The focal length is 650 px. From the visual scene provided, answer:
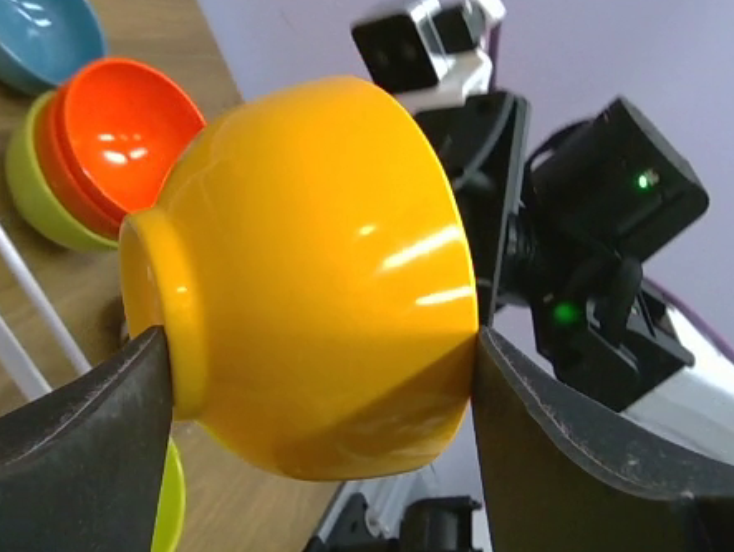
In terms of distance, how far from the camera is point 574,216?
0.32 metres

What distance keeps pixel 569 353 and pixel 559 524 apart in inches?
10.96

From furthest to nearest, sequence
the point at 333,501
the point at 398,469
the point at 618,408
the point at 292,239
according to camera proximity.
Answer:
the point at 333,501 > the point at 618,408 > the point at 398,469 > the point at 292,239

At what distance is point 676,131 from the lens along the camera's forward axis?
69.2cm

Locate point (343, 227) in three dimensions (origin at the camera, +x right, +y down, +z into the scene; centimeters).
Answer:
(-0.5, -1.0, 13.1)

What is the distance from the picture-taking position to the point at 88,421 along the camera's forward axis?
93 millimetres

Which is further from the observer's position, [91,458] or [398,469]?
[398,469]

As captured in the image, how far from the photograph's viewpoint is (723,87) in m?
0.67

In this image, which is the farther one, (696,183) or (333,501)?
(333,501)

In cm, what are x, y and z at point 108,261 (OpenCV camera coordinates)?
(-19.4, -1.1, 48.2)

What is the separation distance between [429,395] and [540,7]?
0.66 meters

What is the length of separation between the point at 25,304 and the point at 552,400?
39.0 centimetres

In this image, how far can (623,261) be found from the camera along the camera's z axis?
0.34 metres

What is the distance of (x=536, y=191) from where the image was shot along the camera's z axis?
1.083ft

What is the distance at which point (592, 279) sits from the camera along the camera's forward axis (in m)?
0.34

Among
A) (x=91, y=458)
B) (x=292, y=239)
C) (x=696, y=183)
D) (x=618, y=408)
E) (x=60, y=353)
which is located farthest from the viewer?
(x=60, y=353)

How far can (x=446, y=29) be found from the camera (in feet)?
0.99

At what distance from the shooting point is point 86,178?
1.193 ft

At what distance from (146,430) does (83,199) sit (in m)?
0.29

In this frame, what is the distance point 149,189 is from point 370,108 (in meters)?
0.32

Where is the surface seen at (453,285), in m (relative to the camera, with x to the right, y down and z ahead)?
(0.018, 0.002, 0.137)

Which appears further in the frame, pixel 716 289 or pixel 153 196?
pixel 716 289

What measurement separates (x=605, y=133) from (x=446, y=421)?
0.701 ft
